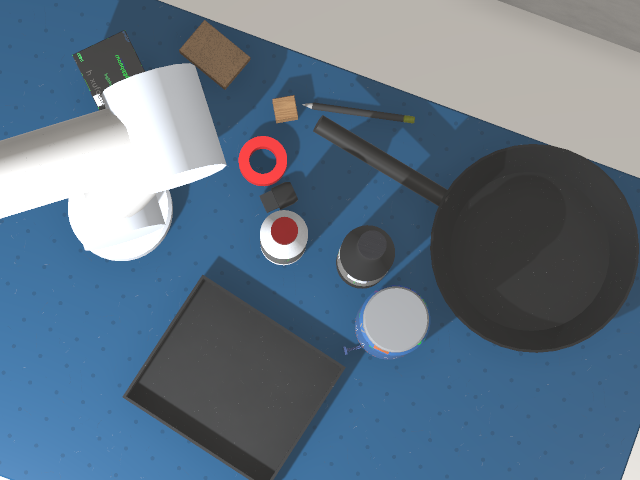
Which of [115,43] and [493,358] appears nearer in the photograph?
[115,43]

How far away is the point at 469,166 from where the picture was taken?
2.339m

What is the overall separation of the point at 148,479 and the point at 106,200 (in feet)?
1.300

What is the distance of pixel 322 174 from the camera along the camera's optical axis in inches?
93.67

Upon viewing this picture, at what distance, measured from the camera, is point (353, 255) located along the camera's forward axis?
220.0 centimetres

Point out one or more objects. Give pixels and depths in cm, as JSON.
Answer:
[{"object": "jar", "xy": [392, 322], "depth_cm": 222.2}, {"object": "tray", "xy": [234, 382], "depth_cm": 235.0}]

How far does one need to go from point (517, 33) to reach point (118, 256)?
111.8 centimetres

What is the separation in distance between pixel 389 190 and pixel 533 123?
897mm

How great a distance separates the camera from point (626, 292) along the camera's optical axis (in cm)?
233.1

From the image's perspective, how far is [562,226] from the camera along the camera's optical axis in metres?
2.377

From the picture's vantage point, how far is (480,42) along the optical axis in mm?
3240

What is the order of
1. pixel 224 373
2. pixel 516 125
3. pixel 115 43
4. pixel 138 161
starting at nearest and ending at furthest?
pixel 138 161, pixel 115 43, pixel 224 373, pixel 516 125

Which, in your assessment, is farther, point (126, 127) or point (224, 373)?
point (224, 373)

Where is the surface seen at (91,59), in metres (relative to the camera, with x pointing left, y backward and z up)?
(0.247, -2.204, 0.195)

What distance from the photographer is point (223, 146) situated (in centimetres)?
237.9

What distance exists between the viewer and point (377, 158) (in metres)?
2.321

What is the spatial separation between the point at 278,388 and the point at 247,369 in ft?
0.138

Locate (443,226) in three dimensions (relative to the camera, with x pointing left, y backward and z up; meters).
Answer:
(-0.142, -2.350, 0.016)
